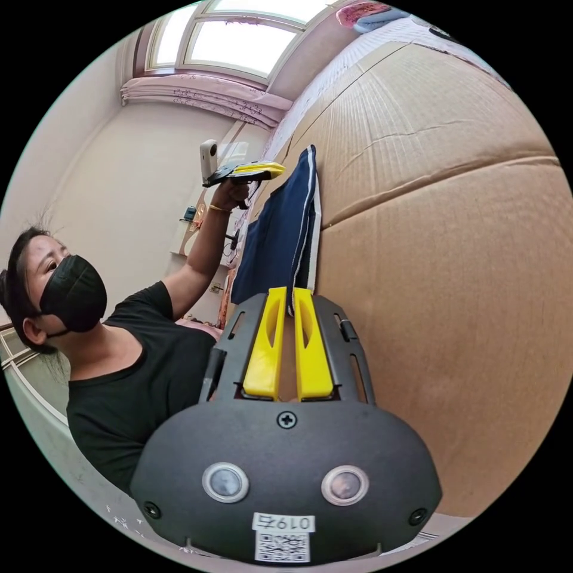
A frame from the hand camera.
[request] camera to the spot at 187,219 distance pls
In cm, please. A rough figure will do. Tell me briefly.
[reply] I'd estimate 237 cm.
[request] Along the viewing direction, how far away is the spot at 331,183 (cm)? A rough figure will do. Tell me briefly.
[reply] 38 cm or so.
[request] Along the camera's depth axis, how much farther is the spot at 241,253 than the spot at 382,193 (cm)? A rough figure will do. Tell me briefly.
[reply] Roughly 131 cm farther from the camera.
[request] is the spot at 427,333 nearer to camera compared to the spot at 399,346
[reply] Yes.
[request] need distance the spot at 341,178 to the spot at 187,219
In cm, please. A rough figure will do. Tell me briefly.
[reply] Straight line: 288 cm.
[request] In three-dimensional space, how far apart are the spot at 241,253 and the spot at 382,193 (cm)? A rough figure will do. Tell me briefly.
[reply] Looks like 146 cm.
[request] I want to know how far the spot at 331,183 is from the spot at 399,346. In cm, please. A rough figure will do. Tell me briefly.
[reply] The distance is about 40 cm.
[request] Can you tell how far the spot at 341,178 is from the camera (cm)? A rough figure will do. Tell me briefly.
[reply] It's 34 cm away.
